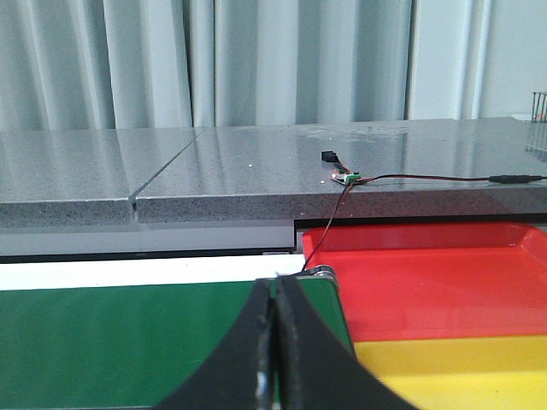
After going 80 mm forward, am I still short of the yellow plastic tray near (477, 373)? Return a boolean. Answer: True
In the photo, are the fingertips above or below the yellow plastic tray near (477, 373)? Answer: Above.
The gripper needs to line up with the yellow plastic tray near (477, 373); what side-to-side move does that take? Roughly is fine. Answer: Right: 18 cm.
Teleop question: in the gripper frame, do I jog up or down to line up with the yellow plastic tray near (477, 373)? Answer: Down.
